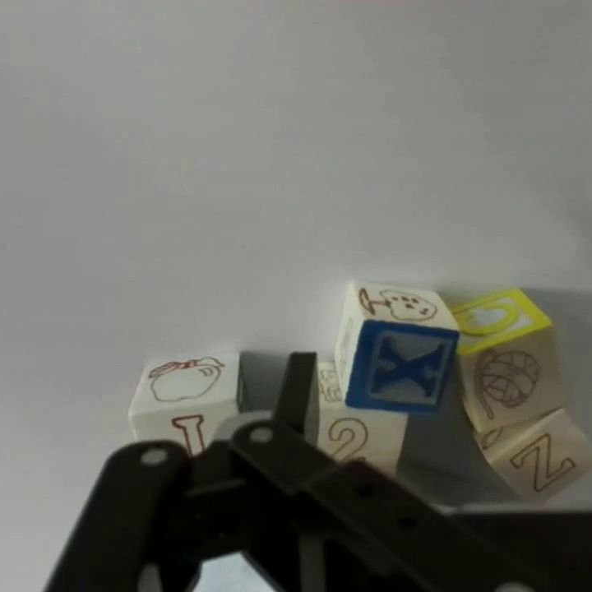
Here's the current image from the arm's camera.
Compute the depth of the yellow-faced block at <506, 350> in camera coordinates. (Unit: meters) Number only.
0.17
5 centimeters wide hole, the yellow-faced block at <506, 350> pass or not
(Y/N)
Y
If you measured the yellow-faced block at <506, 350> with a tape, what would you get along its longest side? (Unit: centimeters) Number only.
4
